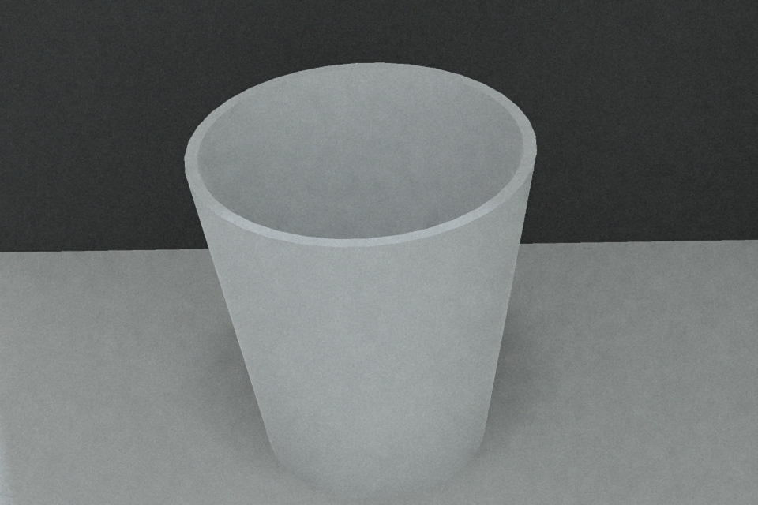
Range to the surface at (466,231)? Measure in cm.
34 centimeters.
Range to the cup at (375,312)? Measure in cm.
35 centimeters.
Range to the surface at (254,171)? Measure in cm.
40 centimeters.
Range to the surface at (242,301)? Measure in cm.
36 centimeters.
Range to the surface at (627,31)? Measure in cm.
44 centimeters.
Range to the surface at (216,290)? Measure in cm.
47 centimeters.
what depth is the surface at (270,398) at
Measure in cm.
38 centimeters.
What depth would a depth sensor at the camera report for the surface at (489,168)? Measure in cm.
39 centimeters.
